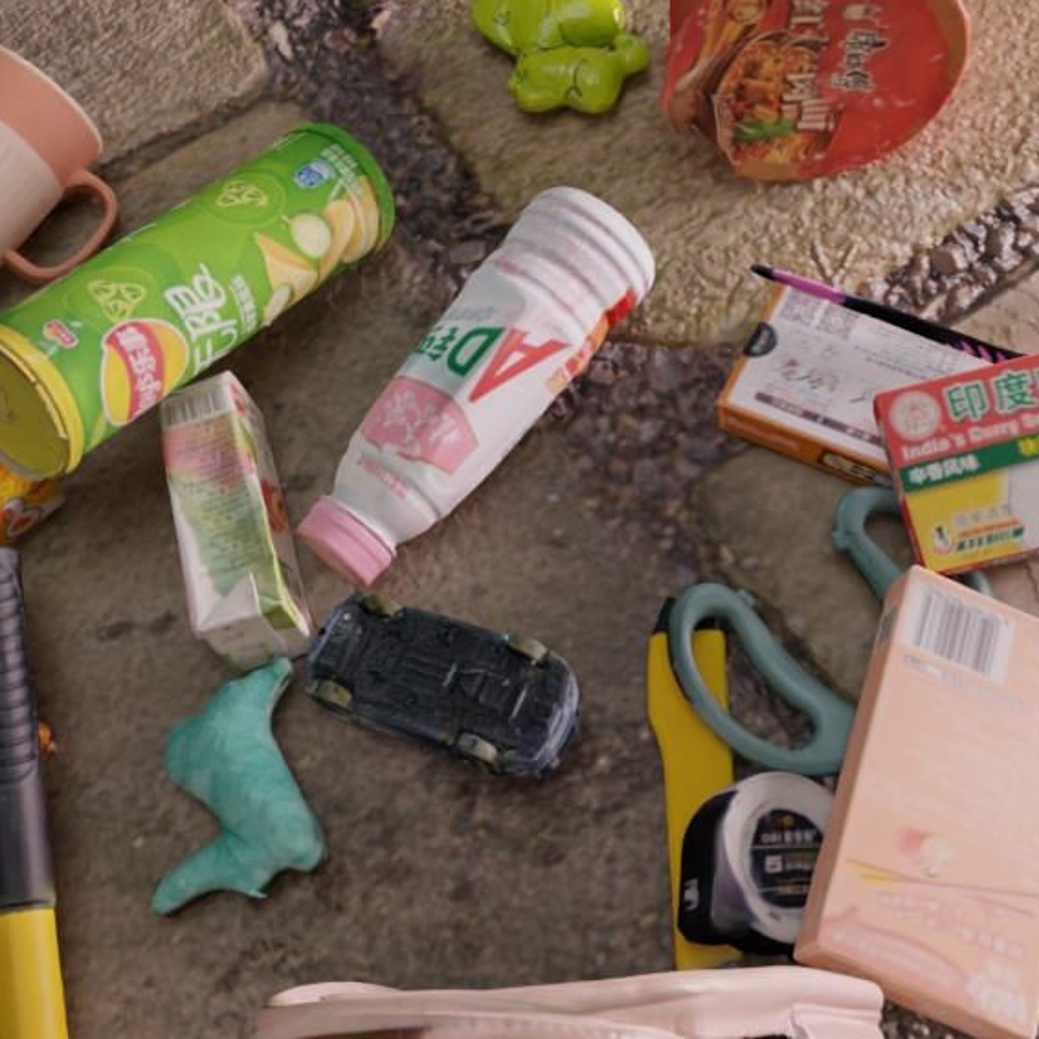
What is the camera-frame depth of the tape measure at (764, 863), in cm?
62.8
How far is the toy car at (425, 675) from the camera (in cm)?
69.5
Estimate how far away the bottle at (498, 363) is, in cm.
74.7
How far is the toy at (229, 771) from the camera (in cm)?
68.7
